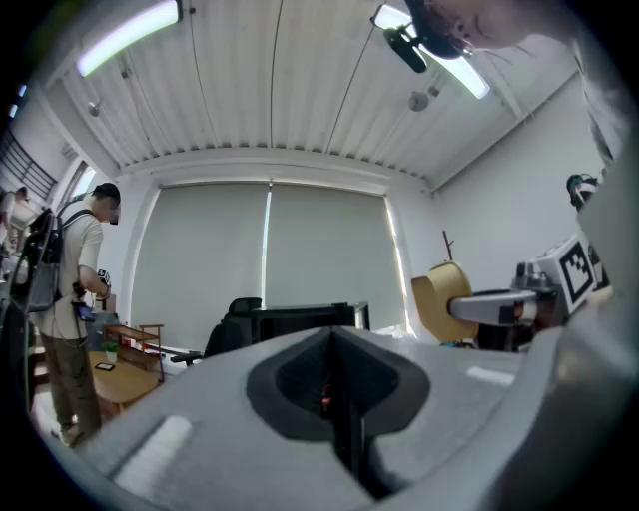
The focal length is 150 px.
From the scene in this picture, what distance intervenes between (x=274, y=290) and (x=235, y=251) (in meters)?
0.620

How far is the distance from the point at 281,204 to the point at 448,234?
267.7 centimetres

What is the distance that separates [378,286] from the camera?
5.899 ft

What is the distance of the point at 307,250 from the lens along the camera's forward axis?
1.693 m

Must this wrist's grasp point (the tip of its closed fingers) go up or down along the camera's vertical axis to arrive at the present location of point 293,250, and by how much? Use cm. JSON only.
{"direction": "up", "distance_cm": 9.7}

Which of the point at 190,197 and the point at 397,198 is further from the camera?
the point at 397,198

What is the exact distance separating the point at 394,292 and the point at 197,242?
2.487m

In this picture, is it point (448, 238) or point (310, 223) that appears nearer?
point (310, 223)

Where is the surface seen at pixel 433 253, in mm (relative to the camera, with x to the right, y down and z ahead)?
(1586, -13, 1936)

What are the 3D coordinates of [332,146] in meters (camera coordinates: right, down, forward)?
(0.092, -1.382, 1.684)

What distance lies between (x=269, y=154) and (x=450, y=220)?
2924mm

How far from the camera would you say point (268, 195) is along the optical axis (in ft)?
5.775

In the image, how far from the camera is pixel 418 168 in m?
2.024

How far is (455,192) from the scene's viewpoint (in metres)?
1.946

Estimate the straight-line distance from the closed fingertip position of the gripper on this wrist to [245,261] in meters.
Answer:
1.654

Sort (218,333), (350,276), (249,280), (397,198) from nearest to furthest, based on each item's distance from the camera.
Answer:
(218,333), (249,280), (350,276), (397,198)

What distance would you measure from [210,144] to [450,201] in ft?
12.058

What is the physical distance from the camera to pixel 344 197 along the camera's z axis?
2.019 m

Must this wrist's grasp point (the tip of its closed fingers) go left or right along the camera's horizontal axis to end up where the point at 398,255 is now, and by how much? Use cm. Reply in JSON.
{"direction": "right", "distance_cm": 100.6}

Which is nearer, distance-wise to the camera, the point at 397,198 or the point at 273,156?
the point at 273,156

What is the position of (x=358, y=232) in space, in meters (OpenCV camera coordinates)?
(0.433, -0.286, 1.923)

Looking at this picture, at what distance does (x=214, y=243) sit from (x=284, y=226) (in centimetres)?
82.6

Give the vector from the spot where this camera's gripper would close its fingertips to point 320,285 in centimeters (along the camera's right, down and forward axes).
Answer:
(-6.0, 30.0, 151.8)

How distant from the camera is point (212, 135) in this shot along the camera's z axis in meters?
1.239

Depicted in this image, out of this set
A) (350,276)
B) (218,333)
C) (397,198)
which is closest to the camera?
(218,333)

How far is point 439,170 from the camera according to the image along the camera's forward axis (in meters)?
2.006

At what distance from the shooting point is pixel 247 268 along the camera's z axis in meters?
1.498
